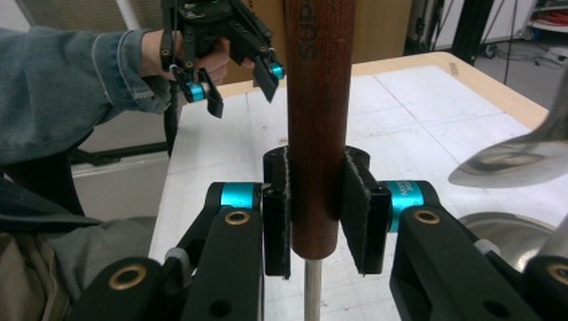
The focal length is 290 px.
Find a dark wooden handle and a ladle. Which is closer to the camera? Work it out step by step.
Dark wooden handle: at (320, 20), depth ≈ 7.1 cm
Ladle: at (523, 162), depth ≈ 24.1 cm
Depths: 7.1 < 24.1
Closer: dark wooden handle
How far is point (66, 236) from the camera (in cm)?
40.0
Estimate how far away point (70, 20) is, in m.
2.35
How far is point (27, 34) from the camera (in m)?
0.34
